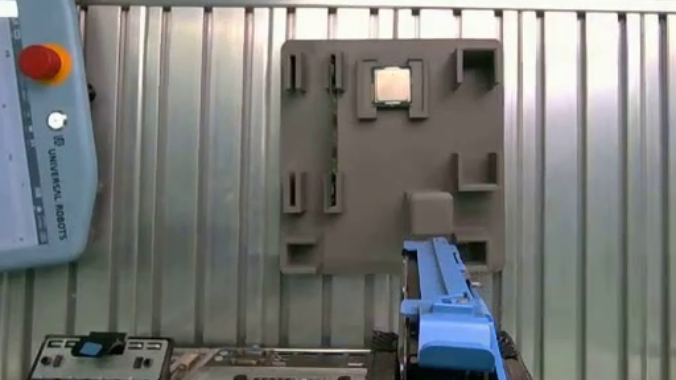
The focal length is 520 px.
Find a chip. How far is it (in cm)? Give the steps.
Location: (392, 83)
Edge pixels: (392, 66), (392, 106)
Span in the image = 106 − 66 = 40 px
Actual span ≈ 3.6 cm
Depth = focal length × actual span ÷ span in the image = 520 × 3.6 ÷ 40 = 46.8 cm
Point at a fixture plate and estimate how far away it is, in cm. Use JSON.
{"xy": [392, 156], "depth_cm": 48.1}
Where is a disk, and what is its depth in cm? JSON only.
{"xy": [446, 321], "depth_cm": 12.7}
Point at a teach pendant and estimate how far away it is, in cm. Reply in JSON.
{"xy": [31, 102], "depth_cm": 45.1}
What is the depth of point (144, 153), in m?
0.488
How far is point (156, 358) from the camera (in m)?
0.355
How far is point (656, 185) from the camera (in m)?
0.494
